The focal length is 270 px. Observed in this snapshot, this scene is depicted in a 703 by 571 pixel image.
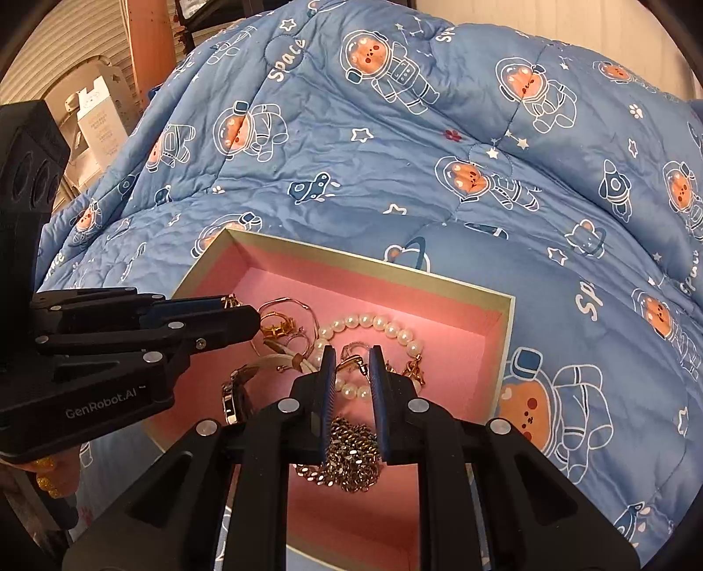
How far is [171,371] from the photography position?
0.239ft

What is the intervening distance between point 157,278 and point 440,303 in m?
0.269

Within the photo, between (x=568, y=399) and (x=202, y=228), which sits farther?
(x=202, y=228)

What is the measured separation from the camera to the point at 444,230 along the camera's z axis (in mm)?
193

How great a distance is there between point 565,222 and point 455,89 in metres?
0.190

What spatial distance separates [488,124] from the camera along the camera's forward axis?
9.43 inches

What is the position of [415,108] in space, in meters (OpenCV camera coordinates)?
(0.077, -0.209, 0.267)

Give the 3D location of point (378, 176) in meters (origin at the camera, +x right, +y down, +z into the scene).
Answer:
(0.029, -0.115, 0.275)

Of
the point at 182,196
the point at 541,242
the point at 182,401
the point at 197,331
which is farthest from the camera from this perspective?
the point at 182,196

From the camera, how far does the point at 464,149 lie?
0.271 metres

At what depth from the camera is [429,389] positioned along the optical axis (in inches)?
5.73

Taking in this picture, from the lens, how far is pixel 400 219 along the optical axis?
23.1cm

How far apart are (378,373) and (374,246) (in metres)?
0.126

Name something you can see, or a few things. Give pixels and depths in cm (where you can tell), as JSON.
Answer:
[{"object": "pearl bracelet", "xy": [373, 325]}, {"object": "watch", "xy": [232, 395], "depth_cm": 12.6}]

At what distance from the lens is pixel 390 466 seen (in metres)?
0.124

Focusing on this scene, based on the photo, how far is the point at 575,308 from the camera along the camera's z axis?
0.136 meters

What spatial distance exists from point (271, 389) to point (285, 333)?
4.0 centimetres

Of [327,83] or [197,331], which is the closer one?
[197,331]
